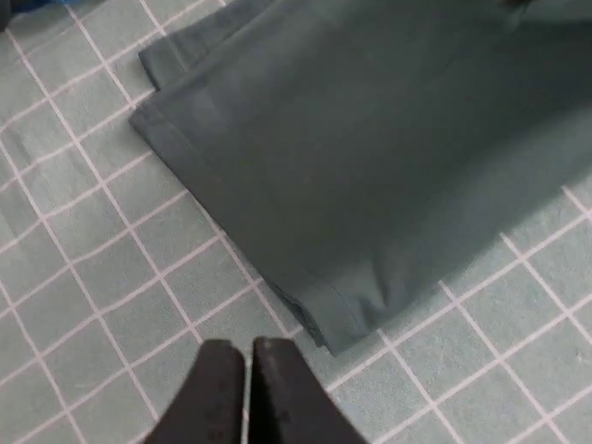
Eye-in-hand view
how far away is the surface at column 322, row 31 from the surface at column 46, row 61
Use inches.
7.9 inches.
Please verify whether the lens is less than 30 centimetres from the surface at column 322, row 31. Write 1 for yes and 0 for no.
0
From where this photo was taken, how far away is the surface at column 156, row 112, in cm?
52.7 centimetres.
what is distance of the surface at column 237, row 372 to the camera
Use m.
0.102 metres.
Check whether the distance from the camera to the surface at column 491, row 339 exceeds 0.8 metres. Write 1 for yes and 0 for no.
0
